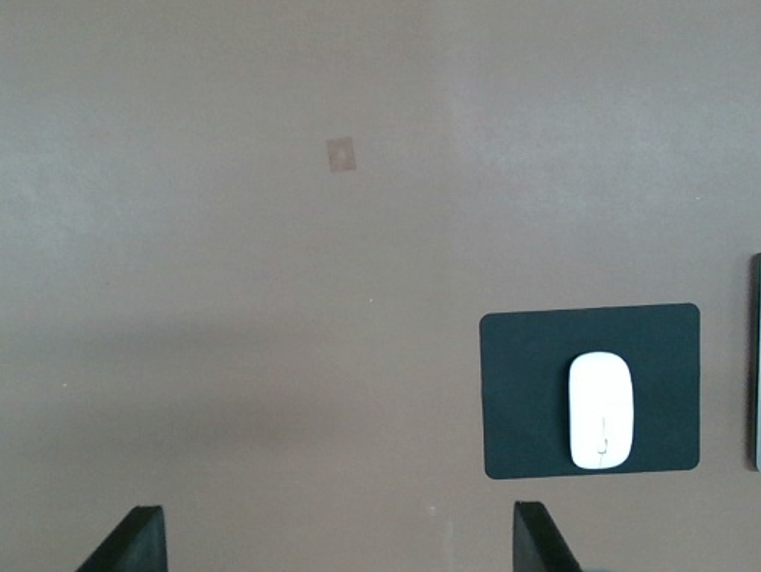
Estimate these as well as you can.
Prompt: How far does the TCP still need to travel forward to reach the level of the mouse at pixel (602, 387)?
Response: 374 millimetres forward.

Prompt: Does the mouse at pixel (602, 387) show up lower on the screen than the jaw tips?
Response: No.

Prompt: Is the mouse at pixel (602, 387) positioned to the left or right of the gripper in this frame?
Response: Going by the photo, right.

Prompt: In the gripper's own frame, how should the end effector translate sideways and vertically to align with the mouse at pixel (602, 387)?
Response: Shift 216 millimetres right and 59 millimetres down.

